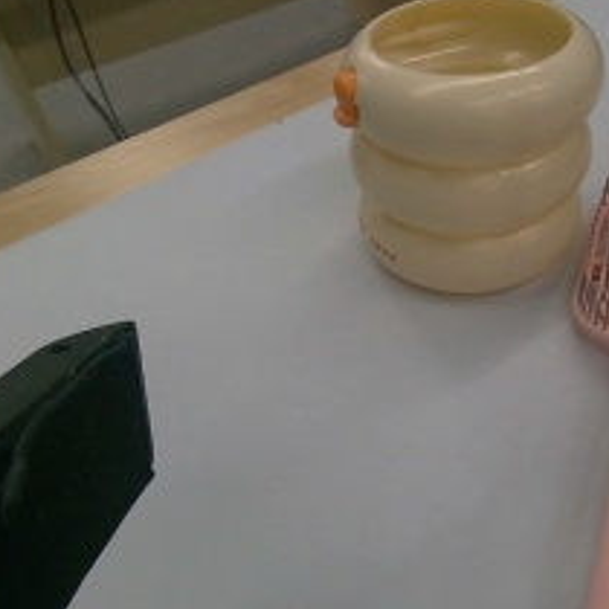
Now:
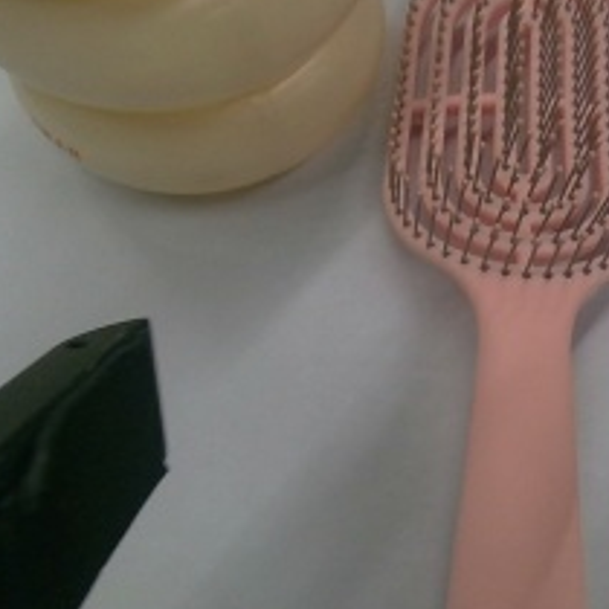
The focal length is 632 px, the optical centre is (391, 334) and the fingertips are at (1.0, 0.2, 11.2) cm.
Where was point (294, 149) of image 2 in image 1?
[524, 269]
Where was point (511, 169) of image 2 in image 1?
out of view
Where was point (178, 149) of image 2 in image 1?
[457, 260]
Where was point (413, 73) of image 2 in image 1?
[596, 244]
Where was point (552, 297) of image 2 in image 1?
out of view
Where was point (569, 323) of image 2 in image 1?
out of view
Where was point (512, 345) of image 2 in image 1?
out of view
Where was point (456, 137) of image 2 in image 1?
out of view
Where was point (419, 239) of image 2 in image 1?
[596, 325]
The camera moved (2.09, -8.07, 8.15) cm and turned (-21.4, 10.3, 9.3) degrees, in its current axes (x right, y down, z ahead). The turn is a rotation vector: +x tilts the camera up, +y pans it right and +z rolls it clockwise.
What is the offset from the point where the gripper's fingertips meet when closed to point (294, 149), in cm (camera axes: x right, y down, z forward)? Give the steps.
Same point in image 1: (524, 269)
Lens distortion: small
Without the rotation = (524, 269) rotated by (21.4, -10.3, -9.3) degrees = (383, -1)
Parallax in y = -1 - 149 = -150 px
Pixels from centre = -1 - 334 = -335 px
Depth = (focal length * move down - pixels from centre * move ahead) / parallax = (632 * (-8.07) - (-335) * 8.15) / (-150) = (-5100.24 - (-2730.25)) / (-150) = -2369.99 / (-150) = 15.8 cm
Right of the camera = (x - centre x) * depth / focal length = (294 - 391) * 15.8 / 632 = -2.4 cm
Down from the camera = (y - centre y) * depth / focal length = (149 - 334) * 15.8 / 632 = -4.6 cm
Offset = (right, down, depth) - fingertips = (-2.4, -4.6, 15.8) - (1.0, 0.2, 11.2) = (-3.4, -4.8, 4.6) cm
Between the fingers? no
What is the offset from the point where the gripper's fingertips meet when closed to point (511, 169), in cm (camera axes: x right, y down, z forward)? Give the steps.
Same point in image 1: out of view, so can't triangulate
Depth: about 15.9 cm
Right of the camera = (x - centre x) * depth / focal length = (511 - 391) * 15.9 / 632 = 3.0 cm
Down from the camera = (y - centre y) * depth / focal length = (169 - 334) * 15.9 / 632 = -4.2 cm
Offset = (right, down, depth) - fingertips = (3.0, -4.2, 15.9) - (1.0, 0.2, 11.2) = (2.0, -4.4, 4.7) cm
Between the fingers? no
